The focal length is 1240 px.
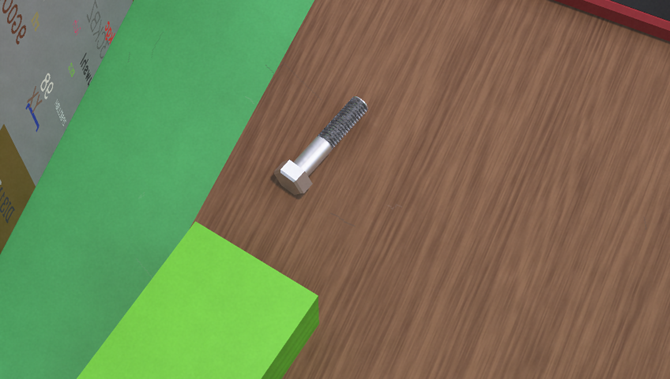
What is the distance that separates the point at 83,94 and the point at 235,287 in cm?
8.5

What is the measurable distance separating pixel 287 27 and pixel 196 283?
9.5 centimetres

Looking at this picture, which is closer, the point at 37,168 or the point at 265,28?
the point at 37,168

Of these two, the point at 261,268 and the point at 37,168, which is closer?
the point at 261,268

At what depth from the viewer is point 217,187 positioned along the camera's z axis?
0.345 metres

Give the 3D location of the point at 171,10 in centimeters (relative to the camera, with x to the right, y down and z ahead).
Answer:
(-4.9, -5.4, 37.1)

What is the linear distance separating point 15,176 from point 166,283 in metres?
0.054

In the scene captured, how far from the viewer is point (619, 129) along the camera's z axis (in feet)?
1.160

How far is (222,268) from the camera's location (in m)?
0.312

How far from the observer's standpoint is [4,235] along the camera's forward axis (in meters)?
0.335

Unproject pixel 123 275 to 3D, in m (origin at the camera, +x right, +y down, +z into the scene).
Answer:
(-0.057, 0.023, 0.335)

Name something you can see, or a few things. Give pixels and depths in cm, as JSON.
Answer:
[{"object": "bolt", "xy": [319, 148], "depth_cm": 34.2}]

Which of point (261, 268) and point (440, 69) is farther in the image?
point (440, 69)

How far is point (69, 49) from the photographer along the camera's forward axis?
33.7 centimetres

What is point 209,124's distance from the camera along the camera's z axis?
35.4 centimetres

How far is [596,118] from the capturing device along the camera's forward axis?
35.5cm

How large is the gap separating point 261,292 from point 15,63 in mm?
83

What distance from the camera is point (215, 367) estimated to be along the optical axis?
0.987ft
